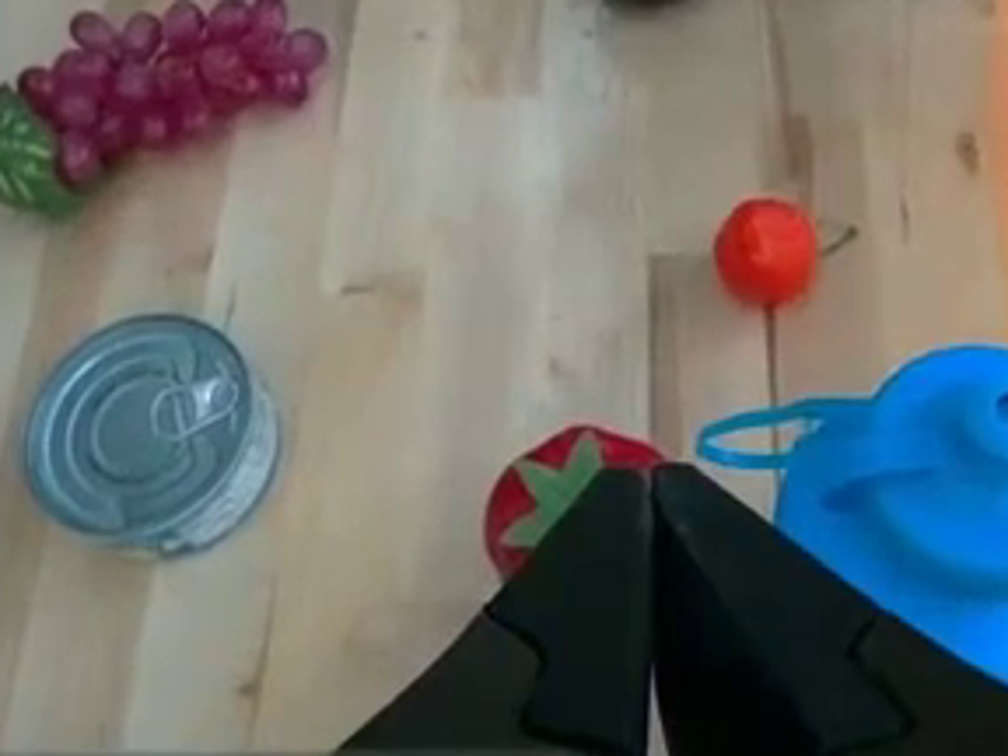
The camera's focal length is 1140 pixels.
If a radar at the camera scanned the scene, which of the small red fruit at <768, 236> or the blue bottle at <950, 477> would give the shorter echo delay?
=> the blue bottle
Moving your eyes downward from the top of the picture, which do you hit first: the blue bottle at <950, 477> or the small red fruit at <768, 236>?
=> the small red fruit
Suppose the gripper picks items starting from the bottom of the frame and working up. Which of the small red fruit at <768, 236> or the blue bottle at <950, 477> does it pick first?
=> the blue bottle
